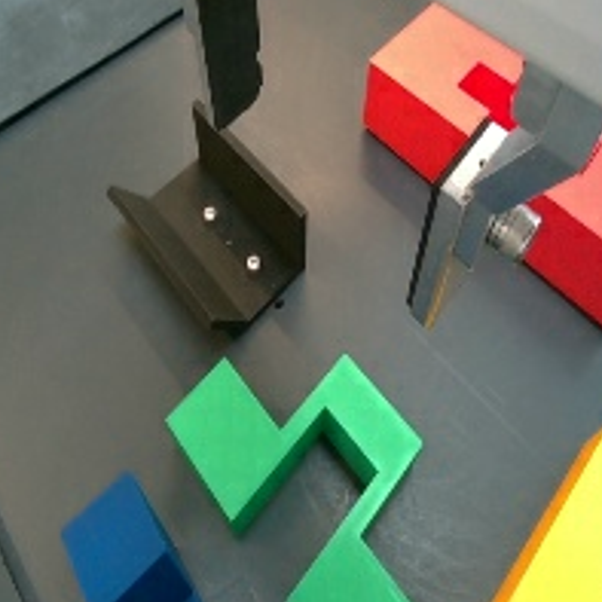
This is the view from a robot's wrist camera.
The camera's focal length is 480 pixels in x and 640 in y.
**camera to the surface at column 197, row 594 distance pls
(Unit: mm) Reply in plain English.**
It's about 242 millimetres away.

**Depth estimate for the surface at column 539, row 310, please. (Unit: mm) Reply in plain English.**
345 millimetres.

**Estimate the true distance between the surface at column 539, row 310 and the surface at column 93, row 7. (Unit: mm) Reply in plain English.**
Straight line: 441 millimetres.

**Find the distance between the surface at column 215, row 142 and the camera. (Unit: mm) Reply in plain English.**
357 millimetres.

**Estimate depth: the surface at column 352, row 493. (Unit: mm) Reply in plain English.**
I'd estimate 289 millimetres.

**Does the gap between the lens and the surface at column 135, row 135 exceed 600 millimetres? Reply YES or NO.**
NO

